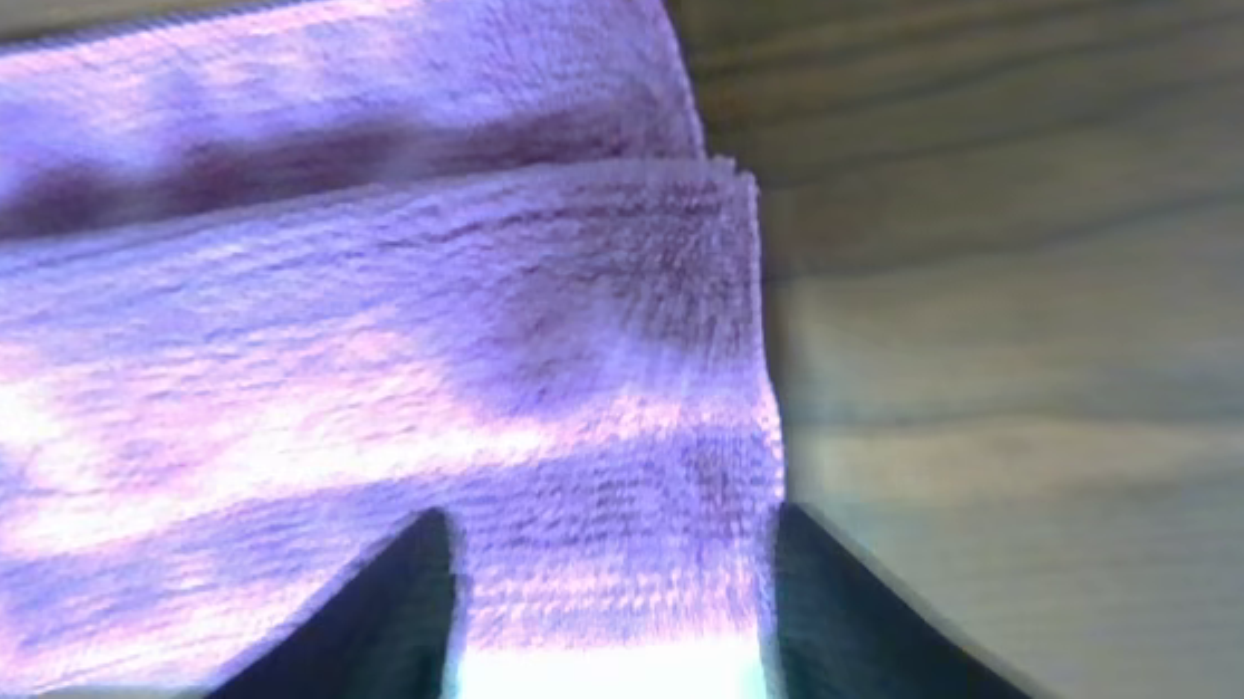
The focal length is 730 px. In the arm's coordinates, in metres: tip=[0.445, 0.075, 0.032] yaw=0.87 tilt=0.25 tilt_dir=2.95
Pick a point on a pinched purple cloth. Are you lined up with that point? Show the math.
Pinched purple cloth: at (329, 233)
Going straight down, the gripper lands at: (626, 452)
Offset right in the picture ≈ -0.054 m
Offset up in the picture ≈ 0.037 m
Picture right, in the arm's axes = (cos(yaw), sin(yaw)) = (cos(0.87), sin(0.87)) = (0.645, 0.764)
Picture up, in the arm's axes = (-sin(yaw), cos(yaw)) = (-0.764, 0.645)
Move = offset right * picture right + offset up * picture up = -0.054 * (0.645, 0.764) + 0.037 * (-0.764, 0.645) = (-0.063, -0.017) m
New position = tip + move = (0.445, 0.075) + (-0.063, -0.017) = (0.382, 0.058) m
Distance to move = sqrt((-0.063)^2 + (-0.017)^2) = 0.065 m
Lined up (within 0.02 m)? 0.065 >= 0.02, so no
